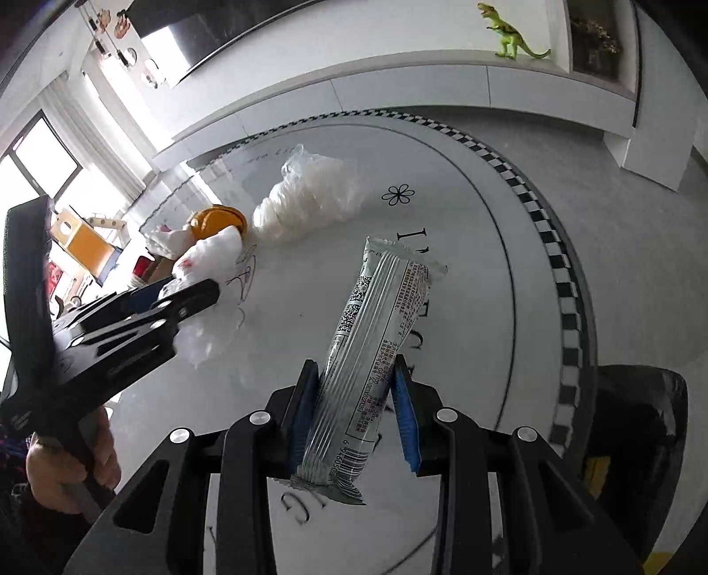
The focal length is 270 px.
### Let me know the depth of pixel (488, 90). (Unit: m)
0.718 m

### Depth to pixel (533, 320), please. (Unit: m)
0.148 m

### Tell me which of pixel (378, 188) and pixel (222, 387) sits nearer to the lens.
Pixel (222, 387)

